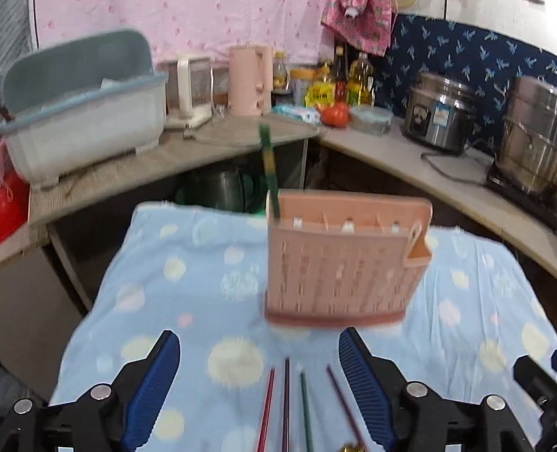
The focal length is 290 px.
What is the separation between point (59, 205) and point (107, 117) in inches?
8.30

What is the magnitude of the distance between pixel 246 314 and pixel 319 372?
115 millimetres

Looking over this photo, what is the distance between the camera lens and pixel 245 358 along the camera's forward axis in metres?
0.30

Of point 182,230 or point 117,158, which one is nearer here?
point 182,230

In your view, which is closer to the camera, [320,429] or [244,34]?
[320,429]

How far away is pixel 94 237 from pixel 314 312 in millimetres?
764

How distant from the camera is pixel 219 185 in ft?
2.79

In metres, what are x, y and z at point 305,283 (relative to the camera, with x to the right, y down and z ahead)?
(0.029, 0.060, 0.301)

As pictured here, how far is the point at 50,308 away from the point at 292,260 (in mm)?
643

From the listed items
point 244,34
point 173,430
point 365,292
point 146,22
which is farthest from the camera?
point 244,34

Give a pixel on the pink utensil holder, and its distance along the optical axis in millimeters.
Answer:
[345, 265], 283 millimeters

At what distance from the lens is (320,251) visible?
27.4cm

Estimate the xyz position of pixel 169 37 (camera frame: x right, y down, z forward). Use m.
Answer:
(-0.320, -0.600, 0.726)

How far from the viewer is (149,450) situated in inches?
7.64

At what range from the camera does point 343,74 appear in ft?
3.57

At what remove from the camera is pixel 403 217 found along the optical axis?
12.76 inches

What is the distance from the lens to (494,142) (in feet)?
3.04

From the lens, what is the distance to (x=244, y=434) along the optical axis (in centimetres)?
22.5
